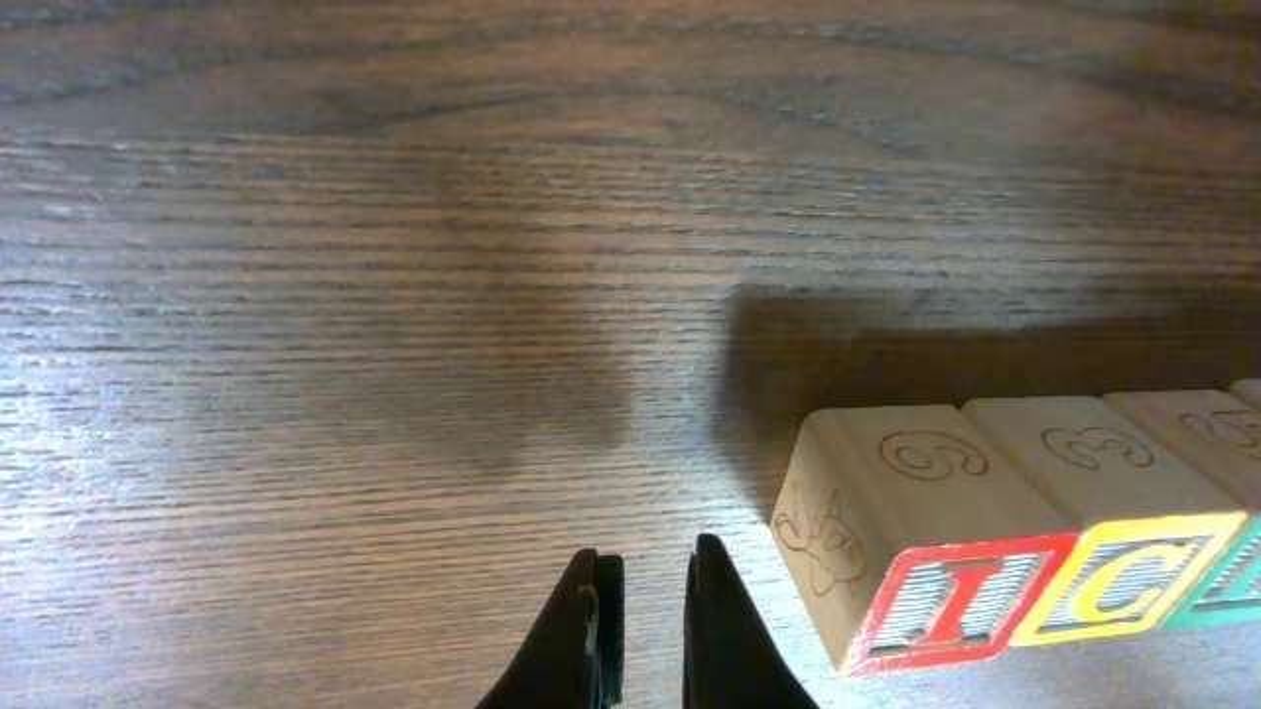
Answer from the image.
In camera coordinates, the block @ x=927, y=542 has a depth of 85 millimetres.
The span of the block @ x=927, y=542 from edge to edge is 43 millimetres.
